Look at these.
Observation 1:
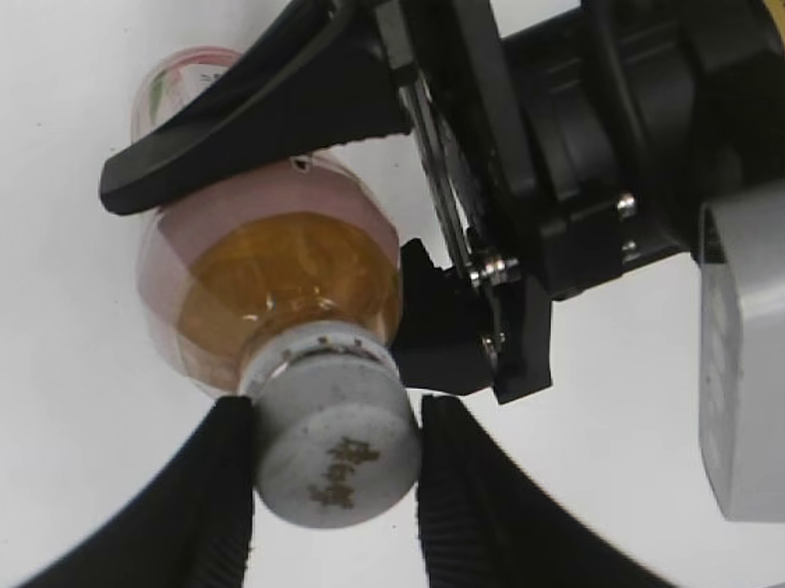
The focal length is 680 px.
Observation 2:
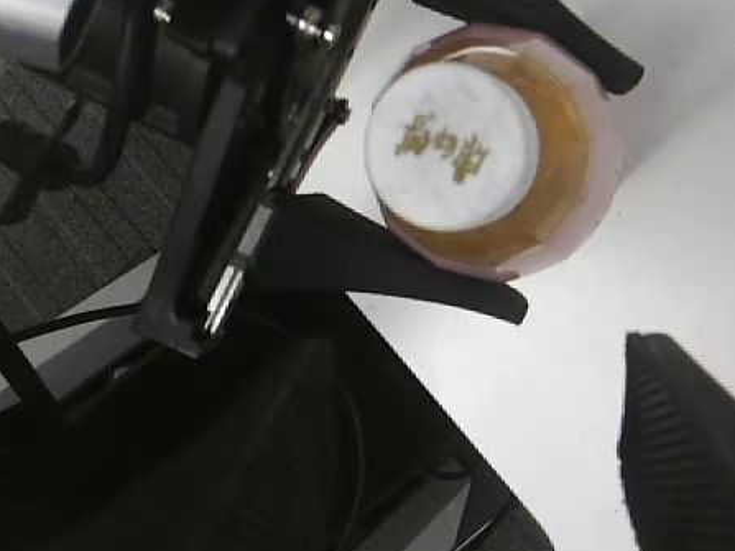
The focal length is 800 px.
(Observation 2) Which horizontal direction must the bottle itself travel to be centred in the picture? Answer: left
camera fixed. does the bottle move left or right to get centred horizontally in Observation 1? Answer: right
